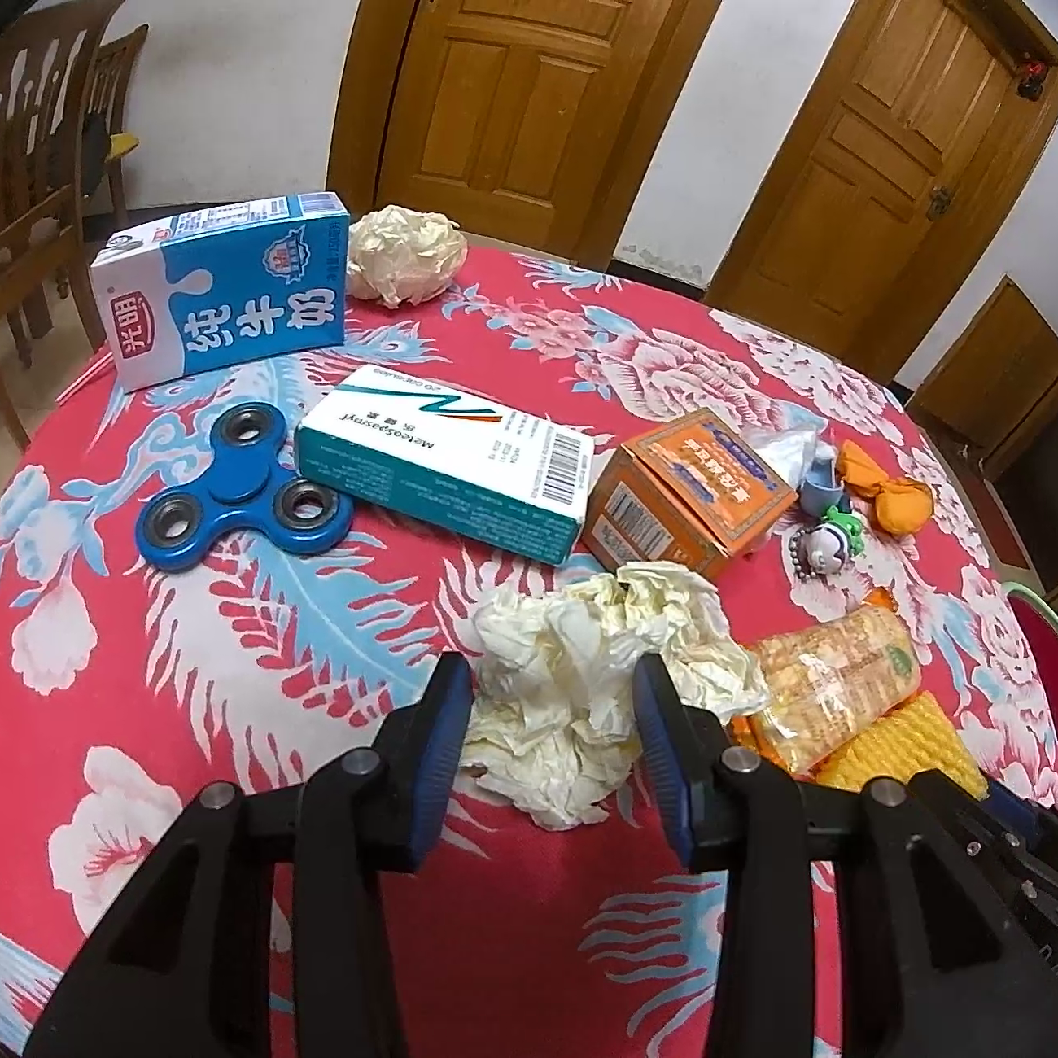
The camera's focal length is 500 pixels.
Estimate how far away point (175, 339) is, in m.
0.146
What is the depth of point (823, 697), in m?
0.136
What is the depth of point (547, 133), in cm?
126.6
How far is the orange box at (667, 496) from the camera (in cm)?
13.8
